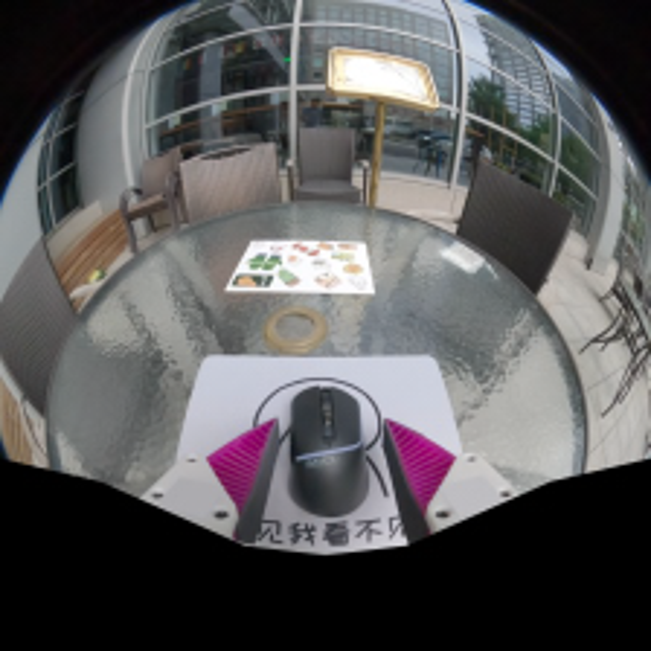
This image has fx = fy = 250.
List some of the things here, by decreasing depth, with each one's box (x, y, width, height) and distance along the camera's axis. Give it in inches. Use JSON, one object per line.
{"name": "gray wicker chair", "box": [119, 148, 64, 108], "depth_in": 78.4}
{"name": "gray wicker chair", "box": [288, 128, 81, 75], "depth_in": 77.3}
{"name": "gray wicker chair", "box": [174, 142, 108, 82], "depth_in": 40.5}
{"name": "gray wicker chair", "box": [456, 160, 117, 134], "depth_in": 31.1}
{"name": "food sticker sheet", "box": [227, 241, 148, 53], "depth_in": 15.7}
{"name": "beige tape roll", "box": [264, 305, 64, 50], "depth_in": 11.5}
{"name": "white mouse pad", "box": [177, 355, 285, 197], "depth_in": 9.3}
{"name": "black computer mouse", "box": [291, 387, 78, 130], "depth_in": 6.0}

